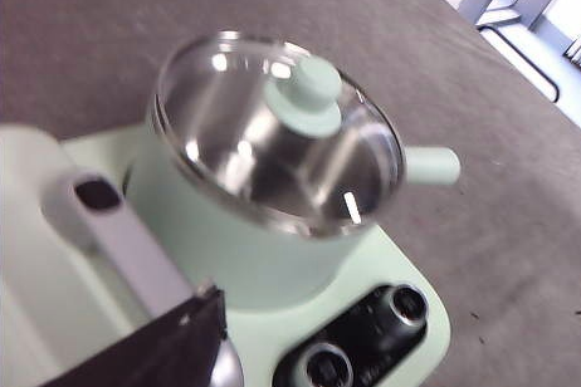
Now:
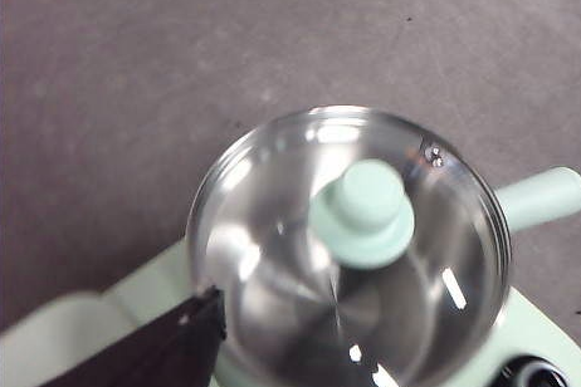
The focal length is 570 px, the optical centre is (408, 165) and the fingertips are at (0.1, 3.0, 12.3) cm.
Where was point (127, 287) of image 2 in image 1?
[75, 148]
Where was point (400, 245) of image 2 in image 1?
[329, 128]
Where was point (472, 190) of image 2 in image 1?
[381, 127]
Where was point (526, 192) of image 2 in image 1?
[415, 156]
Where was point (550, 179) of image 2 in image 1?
[434, 153]
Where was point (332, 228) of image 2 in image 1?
[282, 101]
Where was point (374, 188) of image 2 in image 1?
[322, 75]
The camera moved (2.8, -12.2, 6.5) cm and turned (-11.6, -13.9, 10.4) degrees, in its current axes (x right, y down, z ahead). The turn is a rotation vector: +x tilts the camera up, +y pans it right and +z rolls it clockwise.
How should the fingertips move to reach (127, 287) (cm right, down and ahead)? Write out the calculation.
In image 1: (75, 148)
Lens distortion: small
With the camera's turn undone = (75, 148) rotated by (11.6, 13.9, -10.4) degrees = (229, 82)
Parallax in y = 82 - 287 = -205 px
Pixels from centre = 82 - 165 = -83 px
Depth = (focal length * move down - pixels from centre * move ahead) / parallax = (570 * (-12.2) - (-83) * 6.5) / (-205) = (-6954 - (-539.5)) / (-205) = -6414.5 / (-205) = 31.3 cm
Right of the camera = (x - centre x) * depth / focal length = (127 - 408) * 31.3 / 570 = -15.4 cm
Down from the camera = (y - centre y) * depth / focal length = (287 - 165) * 31.3 / 570 = 6.7 cm
From the fingertips = (right, down, depth) - fingertips = (-15.4, 6.7, 31.3) - (0.1, 3.0, 12.3) = (-15.5, 3.7, 19.0) cm
Would closing now pinch that exact spot? no
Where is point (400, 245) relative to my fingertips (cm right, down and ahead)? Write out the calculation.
In image 1: (329, 128)
Lens distortion: small
With the camera's turn undone = (329, 128) rotated by (11.6, 13.9, -10.4) degrees = (451, 12)
Parallax in y = 12 - 245 = -233 px
Pixels from centre = 12 - 165 = -153 px
Depth = (focal length * move down - pixels from centre * move ahead) / parallax = (570 * (-12.2) - (-153) * 6.5) / (-233) = (-6954 - (-994.5)) / (-233) = -5959.5 / (-233) = 25.6 cm
Right of the camera = (x - centre x) * depth / focal length = (400 - 408) * 25.6 / 570 = -0.4 cm
Down from the camera = (y - centre y) * depth / focal length = (245 - 165) * 25.6 / 570 = 3.6 cm
From the fingertips = (right, down, depth) - fingertips = (-0.4, 3.6, 25.6) - (0.1, 3.0, 12.3) = (-0.5, 0.6, 13.3) cm
Would closing now pinch that exact spot? no
